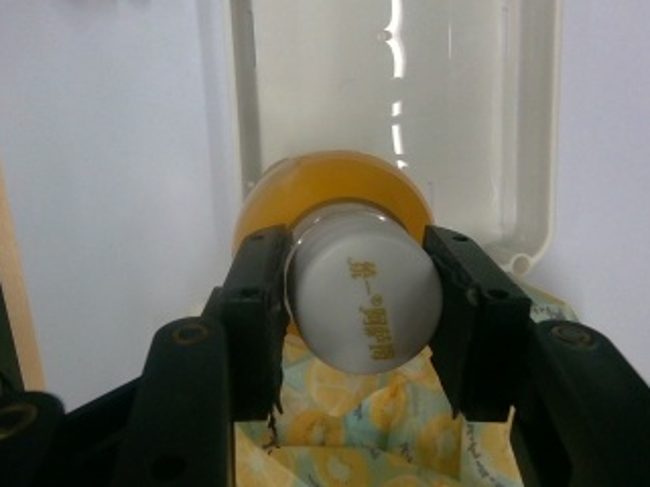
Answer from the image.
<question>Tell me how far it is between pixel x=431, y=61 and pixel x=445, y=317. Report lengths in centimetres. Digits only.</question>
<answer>25.4</answer>
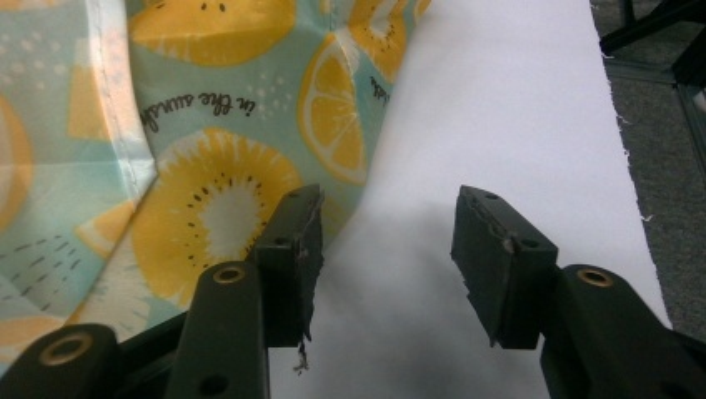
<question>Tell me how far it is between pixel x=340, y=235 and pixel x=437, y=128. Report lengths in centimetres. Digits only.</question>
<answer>6.2</answer>
